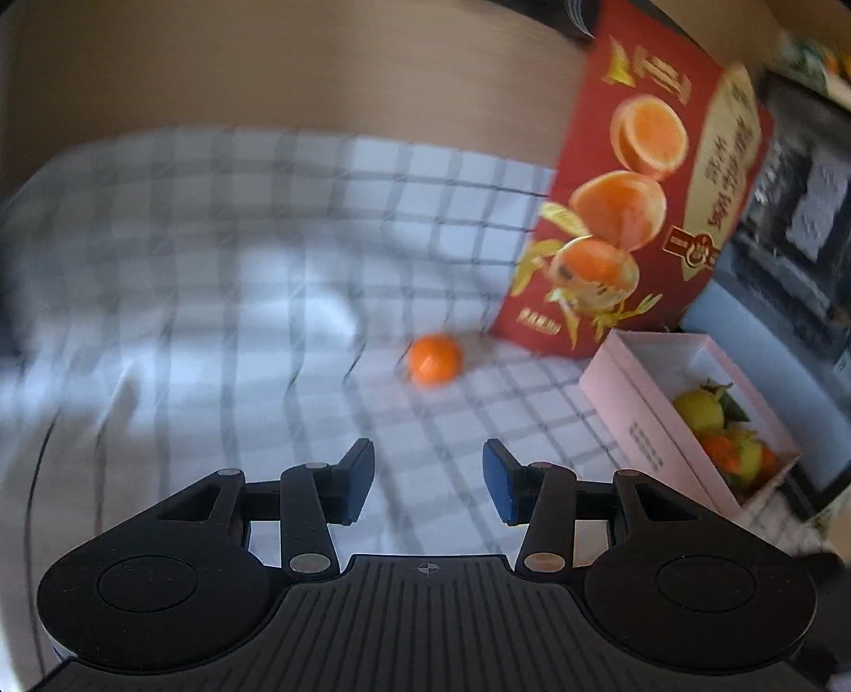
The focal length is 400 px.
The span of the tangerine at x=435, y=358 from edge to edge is 1.7 inches.
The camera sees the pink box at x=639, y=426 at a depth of 11.6 inches.
